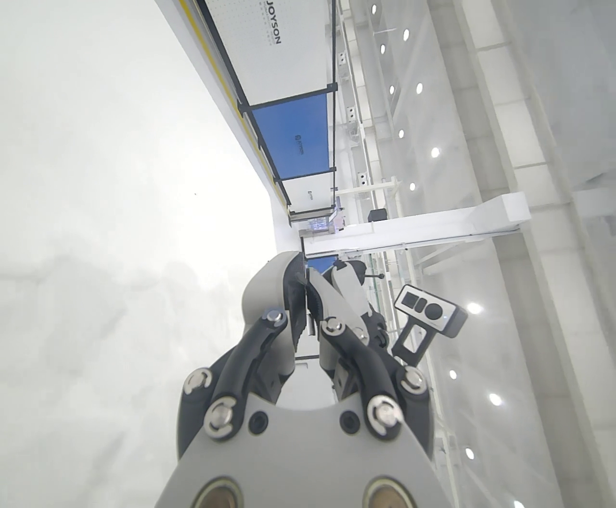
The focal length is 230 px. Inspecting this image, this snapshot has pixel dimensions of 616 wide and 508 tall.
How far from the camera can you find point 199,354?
0.269 m

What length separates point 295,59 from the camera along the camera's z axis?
158.4cm

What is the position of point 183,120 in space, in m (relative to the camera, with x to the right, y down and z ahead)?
(-0.159, -0.198, 0.291)

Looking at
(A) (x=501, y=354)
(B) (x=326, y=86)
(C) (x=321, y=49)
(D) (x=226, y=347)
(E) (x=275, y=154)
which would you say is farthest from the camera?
(A) (x=501, y=354)

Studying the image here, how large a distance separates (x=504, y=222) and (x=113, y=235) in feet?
10.290

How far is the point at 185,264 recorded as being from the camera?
26.5 cm

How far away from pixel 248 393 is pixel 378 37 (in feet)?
22.102

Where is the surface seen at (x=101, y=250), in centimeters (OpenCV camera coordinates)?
(-15.3, -1.3, 16.4)

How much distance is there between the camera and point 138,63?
218 mm

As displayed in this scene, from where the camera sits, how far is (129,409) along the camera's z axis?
167 millimetres

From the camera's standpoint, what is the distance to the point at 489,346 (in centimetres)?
295.6

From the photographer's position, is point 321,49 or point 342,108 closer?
point 321,49

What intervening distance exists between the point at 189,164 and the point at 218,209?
8.5 cm

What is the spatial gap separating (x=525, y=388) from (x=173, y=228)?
3.857 m

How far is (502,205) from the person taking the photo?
2256mm

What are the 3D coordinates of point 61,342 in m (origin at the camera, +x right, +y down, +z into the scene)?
(-0.149, 0.046, 0.130)

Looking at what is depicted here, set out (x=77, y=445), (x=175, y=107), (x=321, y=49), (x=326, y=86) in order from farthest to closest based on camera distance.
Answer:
(x=326, y=86)
(x=321, y=49)
(x=175, y=107)
(x=77, y=445)

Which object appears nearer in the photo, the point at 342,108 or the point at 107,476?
the point at 107,476

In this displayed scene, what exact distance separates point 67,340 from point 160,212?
5.71 inches

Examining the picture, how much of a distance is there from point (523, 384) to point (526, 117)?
3.096 meters

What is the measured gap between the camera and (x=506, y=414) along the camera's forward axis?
272.3cm

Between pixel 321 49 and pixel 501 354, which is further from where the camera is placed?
pixel 501 354

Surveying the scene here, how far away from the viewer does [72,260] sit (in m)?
0.143
